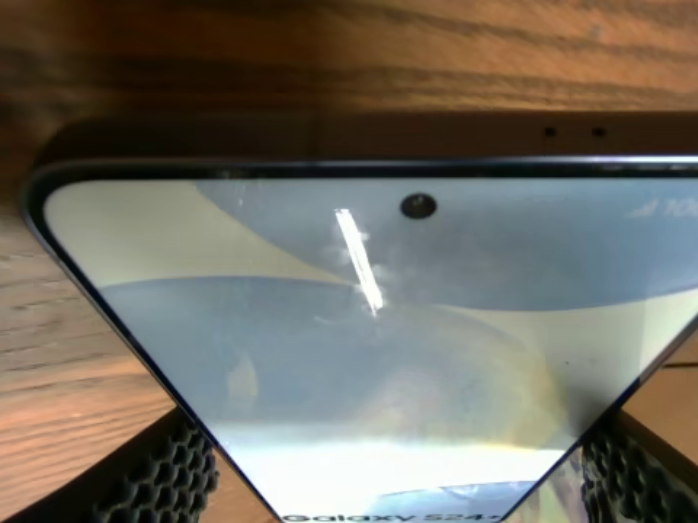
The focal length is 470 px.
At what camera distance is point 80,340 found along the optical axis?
105 mm

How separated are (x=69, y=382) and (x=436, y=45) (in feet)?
0.362

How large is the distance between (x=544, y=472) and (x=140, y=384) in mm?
101

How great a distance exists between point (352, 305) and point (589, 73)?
107mm

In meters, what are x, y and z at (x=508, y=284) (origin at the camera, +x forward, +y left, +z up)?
(0.059, -0.020, -0.003)

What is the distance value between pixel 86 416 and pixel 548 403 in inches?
4.39

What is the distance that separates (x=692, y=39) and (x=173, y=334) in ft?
0.553

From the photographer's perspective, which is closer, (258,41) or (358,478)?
(258,41)

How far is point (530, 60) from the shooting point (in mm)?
110

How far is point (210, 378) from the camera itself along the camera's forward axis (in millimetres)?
76

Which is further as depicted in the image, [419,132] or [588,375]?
[588,375]

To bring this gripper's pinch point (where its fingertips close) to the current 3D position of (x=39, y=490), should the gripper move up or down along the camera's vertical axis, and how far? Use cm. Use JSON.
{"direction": "down", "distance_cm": 3.0}

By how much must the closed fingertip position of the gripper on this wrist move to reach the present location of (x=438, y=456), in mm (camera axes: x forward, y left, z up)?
(2, -13, -7)

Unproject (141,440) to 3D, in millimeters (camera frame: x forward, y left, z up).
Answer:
(75, 32, -28)

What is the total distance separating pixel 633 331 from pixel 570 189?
31 millimetres

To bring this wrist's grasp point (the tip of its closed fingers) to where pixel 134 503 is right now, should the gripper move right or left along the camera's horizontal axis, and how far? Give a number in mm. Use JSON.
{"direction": "left", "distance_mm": 35}

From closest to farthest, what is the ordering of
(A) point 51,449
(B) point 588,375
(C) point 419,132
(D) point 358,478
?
(C) point 419,132
(B) point 588,375
(D) point 358,478
(A) point 51,449

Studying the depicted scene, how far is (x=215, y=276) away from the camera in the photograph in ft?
0.195

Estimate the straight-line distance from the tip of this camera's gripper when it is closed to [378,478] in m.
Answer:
0.018

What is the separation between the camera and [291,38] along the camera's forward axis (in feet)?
0.262

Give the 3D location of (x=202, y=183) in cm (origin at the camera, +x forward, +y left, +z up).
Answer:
(4.9, 1.5, 0.8)

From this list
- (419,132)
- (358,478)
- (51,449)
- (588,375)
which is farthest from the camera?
(51,449)

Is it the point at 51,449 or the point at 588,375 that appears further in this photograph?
the point at 51,449

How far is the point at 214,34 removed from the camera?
7.4 cm

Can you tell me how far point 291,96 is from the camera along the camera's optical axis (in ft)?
0.287

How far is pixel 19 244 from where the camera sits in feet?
0.274

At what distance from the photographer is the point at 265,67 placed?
0.266 ft
